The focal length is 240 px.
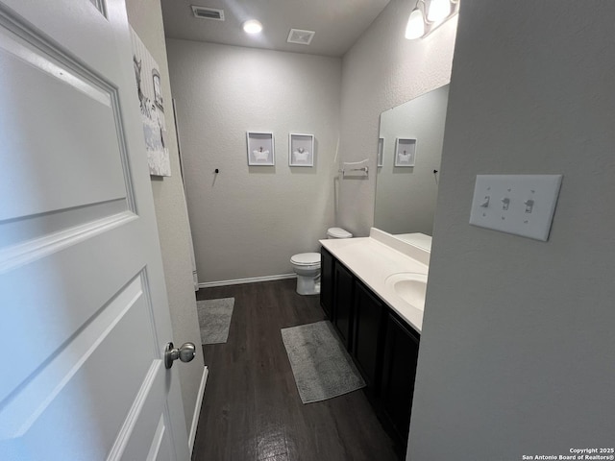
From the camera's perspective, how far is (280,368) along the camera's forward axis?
1.78 m

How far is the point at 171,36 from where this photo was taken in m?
2.33

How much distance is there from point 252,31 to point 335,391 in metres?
3.05

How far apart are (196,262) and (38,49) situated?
9.37 feet

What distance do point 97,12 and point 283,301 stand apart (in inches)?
101

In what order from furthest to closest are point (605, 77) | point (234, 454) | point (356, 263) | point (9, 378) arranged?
point (356, 263) → point (234, 454) → point (605, 77) → point (9, 378)

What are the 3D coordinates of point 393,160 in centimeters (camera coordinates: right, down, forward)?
(71, -57, 198)

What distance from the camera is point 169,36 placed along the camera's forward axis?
91.5 inches

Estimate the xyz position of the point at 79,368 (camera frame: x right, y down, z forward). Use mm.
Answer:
(-332, 201, 350)

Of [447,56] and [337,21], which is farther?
[337,21]

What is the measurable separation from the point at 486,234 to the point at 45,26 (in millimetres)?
879

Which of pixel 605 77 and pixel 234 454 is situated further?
pixel 234 454

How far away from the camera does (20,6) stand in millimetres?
293

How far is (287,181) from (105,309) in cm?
263

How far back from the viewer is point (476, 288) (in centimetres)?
62

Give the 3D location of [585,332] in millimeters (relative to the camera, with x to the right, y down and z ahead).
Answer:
(495, 182, 428)

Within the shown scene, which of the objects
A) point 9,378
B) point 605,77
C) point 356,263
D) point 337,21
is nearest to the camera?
point 9,378

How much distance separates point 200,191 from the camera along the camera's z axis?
2744 millimetres

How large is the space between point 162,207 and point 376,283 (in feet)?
3.90

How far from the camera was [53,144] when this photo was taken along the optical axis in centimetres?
34

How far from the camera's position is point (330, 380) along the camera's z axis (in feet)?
5.49

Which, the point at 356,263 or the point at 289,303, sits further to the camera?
the point at 289,303

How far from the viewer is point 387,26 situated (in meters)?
1.91
